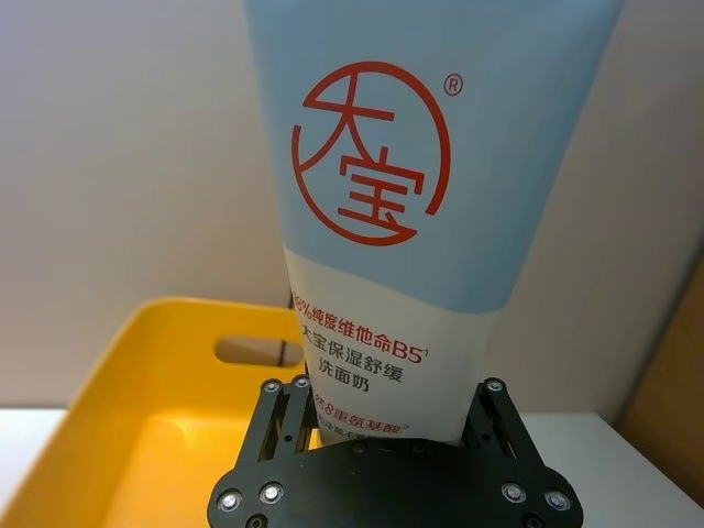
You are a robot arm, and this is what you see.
the spot at (642, 73) depth estimate = 15.3 inches
the spot at (41, 356) depth estimate = 14.1 inches
the spot at (639, 86) depth estimate = 15.5 inches
the spot at (319, 359) depth estimate = 4.6 inches
